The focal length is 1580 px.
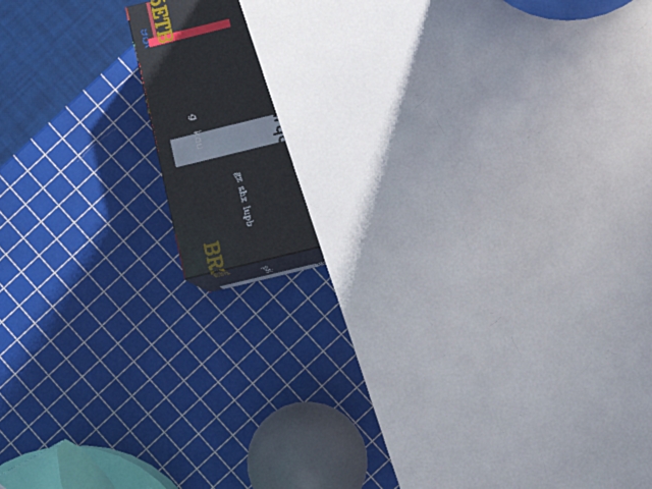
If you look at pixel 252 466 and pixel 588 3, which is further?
pixel 252 466

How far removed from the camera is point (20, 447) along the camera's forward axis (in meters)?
0.790

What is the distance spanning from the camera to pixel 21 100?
60.39 inches

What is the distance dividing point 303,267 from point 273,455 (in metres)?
0.100

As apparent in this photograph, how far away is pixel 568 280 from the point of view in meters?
0.449

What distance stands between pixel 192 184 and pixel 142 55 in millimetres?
66

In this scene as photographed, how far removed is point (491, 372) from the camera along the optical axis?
1.470 ft

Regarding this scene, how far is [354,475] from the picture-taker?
0.729 metres

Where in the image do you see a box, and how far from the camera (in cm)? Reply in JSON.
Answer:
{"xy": [220, 146], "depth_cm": 72.6}

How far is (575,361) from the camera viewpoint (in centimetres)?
44.6

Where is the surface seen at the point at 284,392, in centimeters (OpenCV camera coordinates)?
(-2.0, 7.3, 78.1)

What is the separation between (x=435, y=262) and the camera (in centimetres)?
45.3

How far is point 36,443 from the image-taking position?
31.07 inches

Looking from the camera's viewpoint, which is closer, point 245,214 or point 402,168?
point 402,168

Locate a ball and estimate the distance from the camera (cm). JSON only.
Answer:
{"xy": [307, 450], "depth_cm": 72.0}

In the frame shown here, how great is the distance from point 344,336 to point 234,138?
121mm

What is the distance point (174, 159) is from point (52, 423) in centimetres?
15.8

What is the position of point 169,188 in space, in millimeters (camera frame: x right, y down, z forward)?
(-72, -26, 726)

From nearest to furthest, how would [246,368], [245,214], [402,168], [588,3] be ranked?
1. [588,3]
2. [402,168]
3. [245,214]
4. [246,368]
